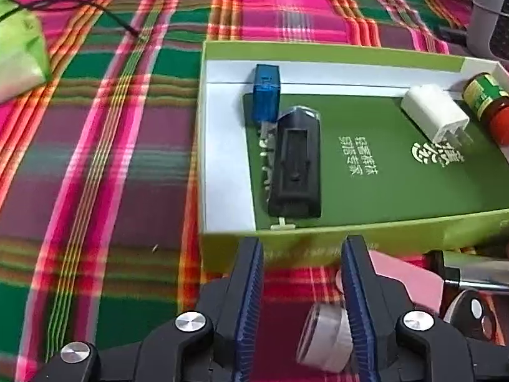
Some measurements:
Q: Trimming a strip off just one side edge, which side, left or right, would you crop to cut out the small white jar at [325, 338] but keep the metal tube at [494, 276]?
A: Left
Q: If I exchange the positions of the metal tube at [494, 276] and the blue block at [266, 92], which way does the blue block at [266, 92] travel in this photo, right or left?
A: Right
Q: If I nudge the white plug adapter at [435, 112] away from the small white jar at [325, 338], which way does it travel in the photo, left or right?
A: Right
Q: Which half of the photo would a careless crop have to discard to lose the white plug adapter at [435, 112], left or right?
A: Right
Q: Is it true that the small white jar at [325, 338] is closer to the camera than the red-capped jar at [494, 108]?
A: Yes
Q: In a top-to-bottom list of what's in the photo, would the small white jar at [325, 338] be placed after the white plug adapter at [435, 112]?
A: Yes
